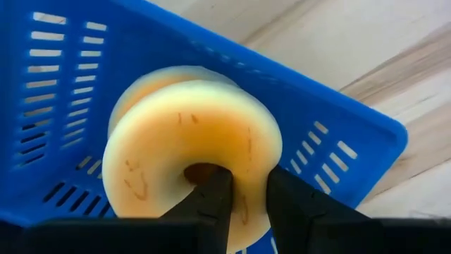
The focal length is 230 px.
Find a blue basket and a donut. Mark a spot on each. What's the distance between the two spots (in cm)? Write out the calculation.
Blue basket: pixel (127, 39), depth ≈ 12.6 cm
Donut: pixel (199, 123), depth ≈ 8.3 cm
Difference across the image ≈ 6.6 cm
Depth difference = 12.6 - 8.3 = 4.3 cm
Distance = sqrt(difference across the image^2 + depth difference^2) = sqrt(6.6^2 + 4.3^2) = 7.9 cm
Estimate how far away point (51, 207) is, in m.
0.125
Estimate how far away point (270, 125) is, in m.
0.088
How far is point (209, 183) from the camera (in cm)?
8.0
